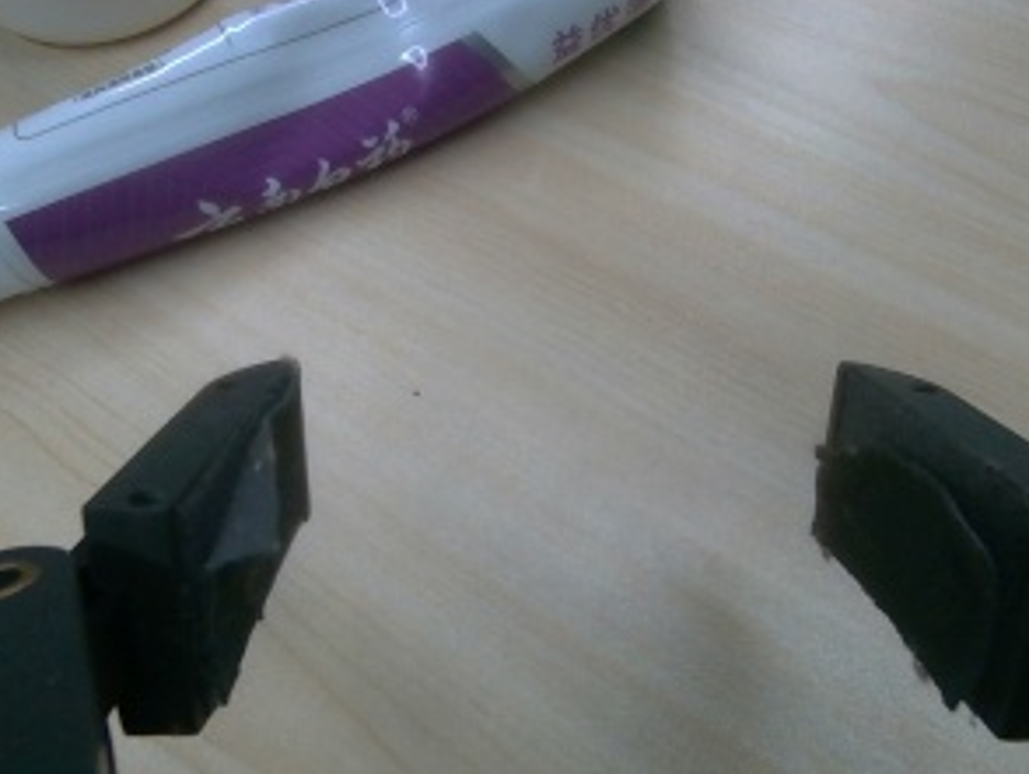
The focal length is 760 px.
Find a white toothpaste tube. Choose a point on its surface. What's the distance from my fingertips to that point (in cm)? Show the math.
Where the fingertips would meet: at (551, 411), depth ≈ 11.2 cm
White toothpaste tube: at (341, 75), depth ≈ 15.9 cm
Ahead = object depth − fingertip depth = 15.9 − 11.2 = 4.7 cm
Right of the fingertips ≈ -4.0 cm
Down from the fingertips ≈ -6.7 cm
Straight-line distance = √(ahead² + right² + down²) = √(4.7² + (-4.0)² + (-6.7)²) = 9.1 cm
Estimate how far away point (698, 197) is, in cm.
17.5
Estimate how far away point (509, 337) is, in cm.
15.8
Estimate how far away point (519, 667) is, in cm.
12.8
